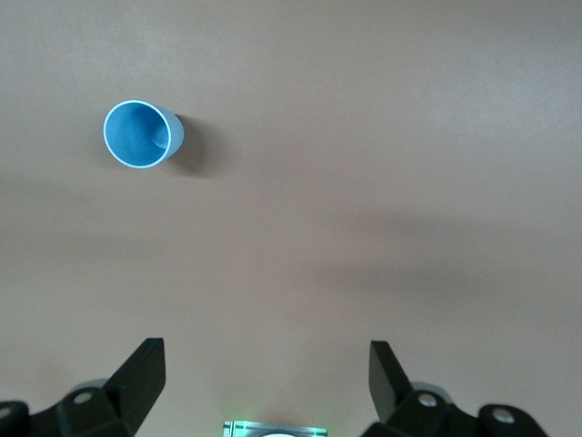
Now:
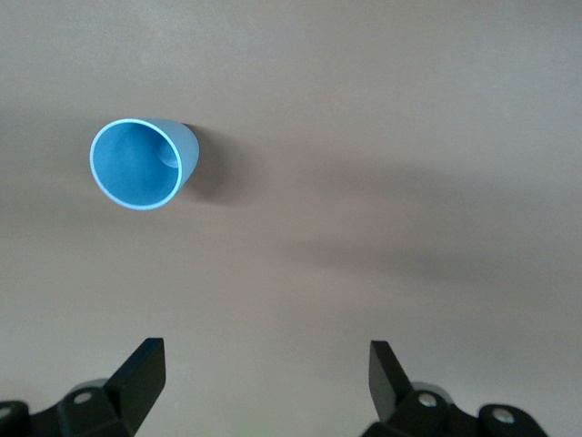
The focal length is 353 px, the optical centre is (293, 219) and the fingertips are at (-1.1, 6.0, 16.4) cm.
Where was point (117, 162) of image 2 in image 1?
[122, 136]
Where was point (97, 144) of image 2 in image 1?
[109, 119]
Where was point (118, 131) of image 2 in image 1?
[126, 110]
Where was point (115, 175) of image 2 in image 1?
[121, 145]
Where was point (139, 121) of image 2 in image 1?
[143, 102]
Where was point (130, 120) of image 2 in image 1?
[136, 101]
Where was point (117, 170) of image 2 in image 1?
[122, 142]
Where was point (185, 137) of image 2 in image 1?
[173, 119]
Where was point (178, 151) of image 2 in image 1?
[170, 128]
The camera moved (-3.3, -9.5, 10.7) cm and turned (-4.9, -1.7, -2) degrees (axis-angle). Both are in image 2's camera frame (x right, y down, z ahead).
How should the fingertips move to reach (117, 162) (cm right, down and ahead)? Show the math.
Match in image 1: (122, 136)
Lens distortion: small
Corrected for the turn = (122, 136) rotated by (4.9, 1.7, 2) degrees = (134, 99)
Disparity in y = 99 − 162 = -63 px
Pixels from centre = 99 − 219 = -120 px
Depth = (focal length × move down − pixels from centre × move ahead) ÷ disparity = (353 × (-9.5) − (-120) × 10.7) ÷ (-63) = (-3353.5 − (-1284)) ÷ (-63) = -2069.5 ÷ (-63) = 32.8 cm
Right of the camera = (x − centre x) × depth ÷ focal length = (117 − 293) × 32.8 ÷ 353 = -16.4 cm
Down from the camera = (y − centre y) × depth ÷ focal length = (162 − 219) × 32.8 ÷ 353 = -5.3 cm
Offset = (right, down, depth) − fingertips = (-16.4, -5.3, 32.8) − (-1.1, 6.0, 16.4) = (-15.3, -11.3, 16.4) cm
Between the fingers? no
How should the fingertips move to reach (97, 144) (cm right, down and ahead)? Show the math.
Match in image 1: (109, 119)
Lens distortion: small
Corrected for the turn = (109, 119) rotated by (4.9, 1.7, 2) degrees = (121, 81)
Disparity in y = 81 − 144 = -63 px
Pixels from centre = 81 − 219 = -138 px
Depth = (focal length × move down − pixels from centre × move ahead) ÷ disparity = (353 × (-9.5) − (-138) × 10.7) ÷ (-63) = (-3353.5 − (-1476.6)) ÷ (-63) = -1876.9 ÷ (-63) = 29.8 cm
Right of the camera = (x − centre x) × depth ÷ focal length = (97 − 293) × 29.8 ÷ 353 = -16.5 cm
Down from the camera = (y − centre y) × depth ÷ focal length = (144 − 219) × 29.8 ÷ 353 = -6.3 cm
Offset = (right, down, depth) − fingertips = (-16.5, -6.3, 29.8) − (-1.1, 6.0, 16.4) = (-15.4, -12.3, 13.4) cm
Between the fingers? no
